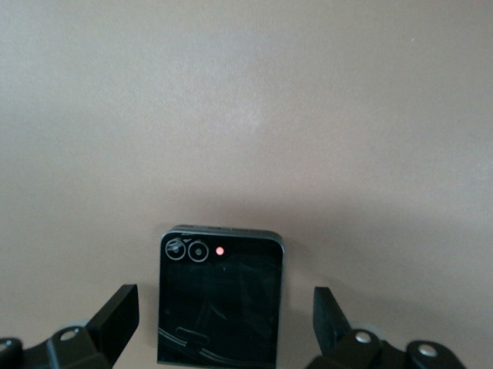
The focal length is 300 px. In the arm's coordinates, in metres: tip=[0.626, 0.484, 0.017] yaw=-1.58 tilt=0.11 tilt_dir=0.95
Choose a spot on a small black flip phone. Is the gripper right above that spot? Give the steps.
Small black flip phone: at (219, 296)
Going straight down, the gripper lands at: (230, 288)
Error right in the image ≈ -0.006 m
Error up in the image ≈ -0.005 m
Image right, in the arm's axes = (cos(yaw), sin(yaw)) = (cos(-1.58), sin(-1.58)) = (-0.009, -1.000)
Image up, in the arm's axes = (-sin(yaw), cos(yaw)) = (1.000, -0.009)
Move = error right * image right + error up * image up = -0.006 * (-0.009, -1.000) + (-0.005) * (1.000, -0.009) = (-0.005, 0.006) m
Target = tip + move = (0.626, 0.484) + (-0.005, 0.006) = (0.621, 0.490) m
Length of the move = sqrt((-0.005)^2 + 0.006^2) = 0.008 m
Lined up (within 0.02 m)? 0.008 < 0.02, so yes
